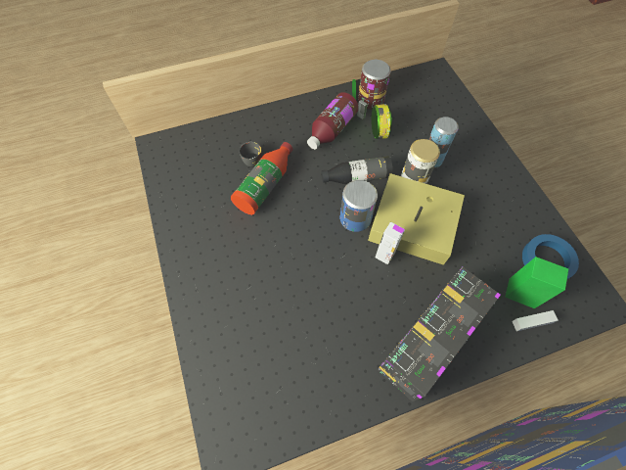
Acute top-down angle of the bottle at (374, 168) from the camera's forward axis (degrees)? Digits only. 80
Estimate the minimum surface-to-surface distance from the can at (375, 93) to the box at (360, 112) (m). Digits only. 0.025
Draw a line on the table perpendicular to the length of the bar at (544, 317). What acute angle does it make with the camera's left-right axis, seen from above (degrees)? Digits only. 78
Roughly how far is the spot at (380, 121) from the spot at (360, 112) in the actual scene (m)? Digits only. 0.108
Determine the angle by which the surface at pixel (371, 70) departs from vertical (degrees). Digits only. 89
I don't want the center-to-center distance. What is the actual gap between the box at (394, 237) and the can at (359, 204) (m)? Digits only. 0.056
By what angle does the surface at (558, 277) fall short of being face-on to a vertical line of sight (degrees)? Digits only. 0
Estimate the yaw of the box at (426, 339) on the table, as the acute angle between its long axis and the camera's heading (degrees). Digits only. 43
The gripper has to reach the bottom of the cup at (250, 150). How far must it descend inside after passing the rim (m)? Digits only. 0.037
